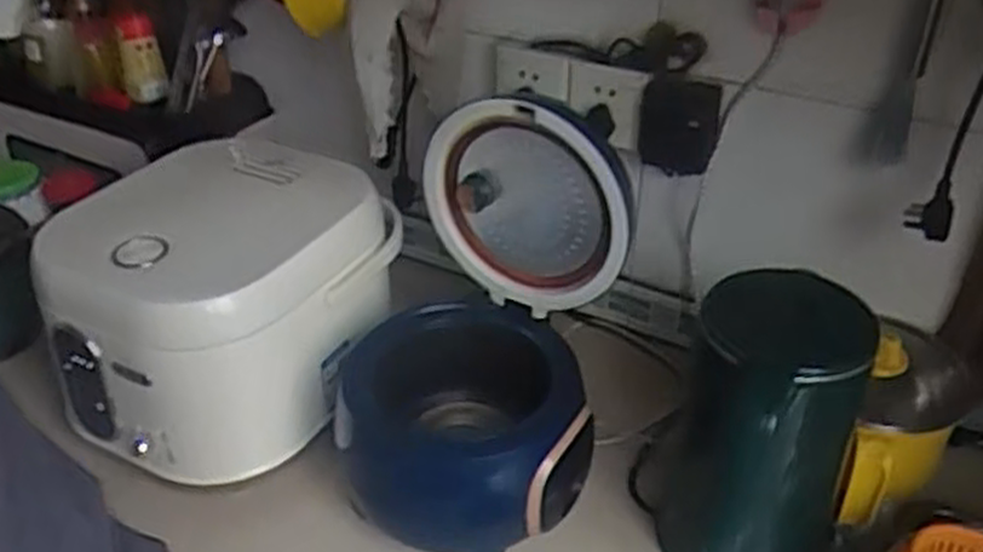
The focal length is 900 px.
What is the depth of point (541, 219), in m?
0.754
